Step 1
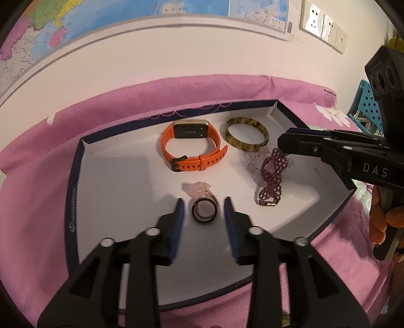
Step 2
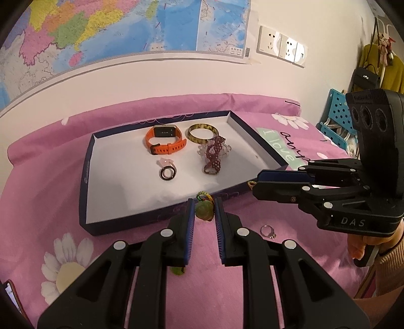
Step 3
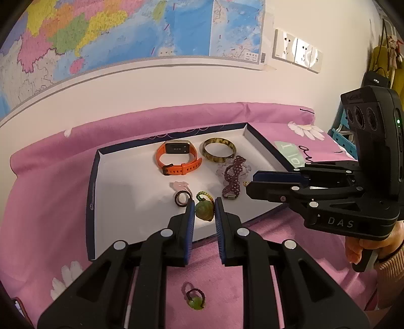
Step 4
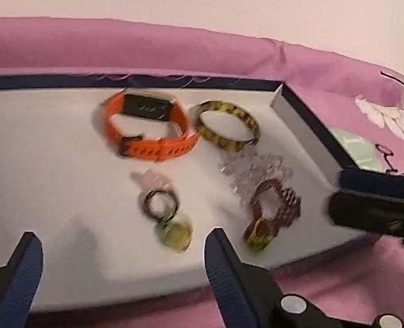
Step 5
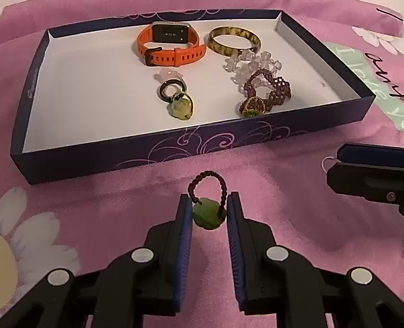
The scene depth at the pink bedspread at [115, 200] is 6.6 inches.
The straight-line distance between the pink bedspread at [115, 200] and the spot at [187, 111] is 3.5 inches.
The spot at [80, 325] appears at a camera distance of 2.7 inches.
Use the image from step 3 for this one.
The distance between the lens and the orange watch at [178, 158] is 10.1 inches.
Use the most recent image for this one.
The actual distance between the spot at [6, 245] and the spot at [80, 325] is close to 4.3 inches.
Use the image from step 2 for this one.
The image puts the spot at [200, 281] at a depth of 4.9 inches.
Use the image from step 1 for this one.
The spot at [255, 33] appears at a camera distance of 7.8 inches.
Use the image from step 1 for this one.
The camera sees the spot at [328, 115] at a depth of 11.0 inches.
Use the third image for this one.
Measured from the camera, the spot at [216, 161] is 10.1 inches away.
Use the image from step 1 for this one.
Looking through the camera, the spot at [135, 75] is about 8.0 inches away.
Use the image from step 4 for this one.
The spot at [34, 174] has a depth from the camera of 8.0 inches.
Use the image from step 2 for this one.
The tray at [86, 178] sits 6.6 inches from the camera.
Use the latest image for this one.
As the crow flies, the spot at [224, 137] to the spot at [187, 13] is 7.3 inches.
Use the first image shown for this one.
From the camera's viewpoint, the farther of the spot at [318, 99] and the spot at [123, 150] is the spot at [318, 99].
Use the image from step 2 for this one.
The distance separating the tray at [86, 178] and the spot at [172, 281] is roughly 6.7 inches.
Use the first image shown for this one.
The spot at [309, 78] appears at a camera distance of 12.0 inches.
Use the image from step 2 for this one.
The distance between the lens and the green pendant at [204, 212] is 4.7 inches.
